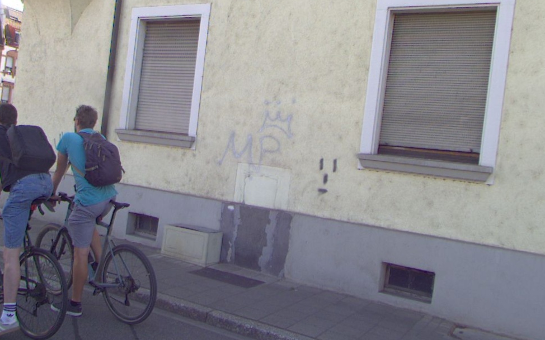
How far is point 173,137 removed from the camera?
8.07 m

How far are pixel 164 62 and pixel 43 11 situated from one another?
275cm

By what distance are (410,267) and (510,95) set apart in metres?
2.14

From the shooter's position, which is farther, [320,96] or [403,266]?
[320,96]

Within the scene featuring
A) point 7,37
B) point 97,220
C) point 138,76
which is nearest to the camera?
point 97,220

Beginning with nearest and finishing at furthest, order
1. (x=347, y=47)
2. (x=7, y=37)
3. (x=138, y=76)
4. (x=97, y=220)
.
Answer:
(x=97, y=220) < (x=347, y=47) < (x=138, y=76) < (x=7, y=37)

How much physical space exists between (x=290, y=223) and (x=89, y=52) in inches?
182

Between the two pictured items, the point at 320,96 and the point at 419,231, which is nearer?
the point at 419,231

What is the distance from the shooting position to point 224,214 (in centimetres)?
772

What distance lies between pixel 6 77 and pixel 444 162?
224ft

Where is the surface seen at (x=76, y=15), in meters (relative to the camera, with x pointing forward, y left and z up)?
(9.24, 3.38, 2.57)

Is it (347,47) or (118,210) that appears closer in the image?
(118,210)

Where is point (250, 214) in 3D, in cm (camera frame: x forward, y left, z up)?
(752, 31, -58)

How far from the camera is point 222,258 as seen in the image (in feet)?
25.1

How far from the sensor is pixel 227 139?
784cm

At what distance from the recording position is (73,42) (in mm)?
9282

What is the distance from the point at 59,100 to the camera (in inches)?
372

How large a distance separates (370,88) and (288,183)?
1.59 meters

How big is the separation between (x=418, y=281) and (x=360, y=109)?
3.51 metres

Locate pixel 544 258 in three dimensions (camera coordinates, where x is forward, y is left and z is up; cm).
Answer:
(598, -280, -89)

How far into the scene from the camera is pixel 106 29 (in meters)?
8.99

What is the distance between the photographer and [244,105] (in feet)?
25.3

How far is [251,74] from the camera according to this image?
25.3ft
